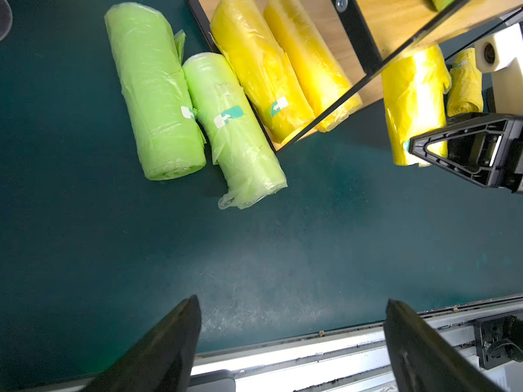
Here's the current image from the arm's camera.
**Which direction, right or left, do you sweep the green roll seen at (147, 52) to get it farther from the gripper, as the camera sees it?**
left

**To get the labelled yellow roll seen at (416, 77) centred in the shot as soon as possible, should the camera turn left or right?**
right

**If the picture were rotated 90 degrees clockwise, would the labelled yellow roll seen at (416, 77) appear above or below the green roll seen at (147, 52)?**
below

